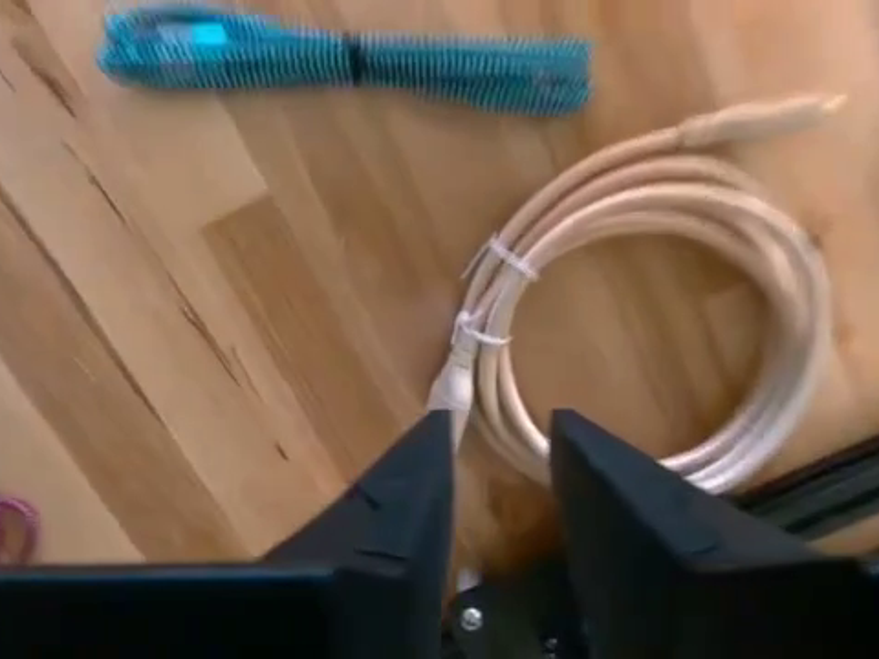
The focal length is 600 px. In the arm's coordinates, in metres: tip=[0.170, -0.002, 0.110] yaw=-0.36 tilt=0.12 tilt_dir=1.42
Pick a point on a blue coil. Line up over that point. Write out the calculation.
Blue coil: at (174, 46)
Going straight down, the gripper lands at: (489, 309)
Gap right in the picture ≈ -0.110 m
Gap up in the picture ≈ 0.092 m
Picture right, in the arm's axes = (cos(yaw), sin(yaw)) = (cos(-0.36), sin(-0.36)) = (0.936, -0.352)
Picture up, in the arm's axes = (-sin(yaw), cos(yaw)) = (0.352, 0.936)
Move = gap right × picture right + gap up × picture up = -0.110 × (0.936, -0.352) + 0.092 × (0.352, 0.936) = (-0.071, 0.125) m
Target = tip + move = (0.170, -0.002) + (-0.071, 0.125) = (0.099, 0.123) m
Distance to move = √((-0.071)² + 0.125²) = 0.144 m
Lined up before moving (within 0.02 m)? 0.144 ≥ 0.02, so no
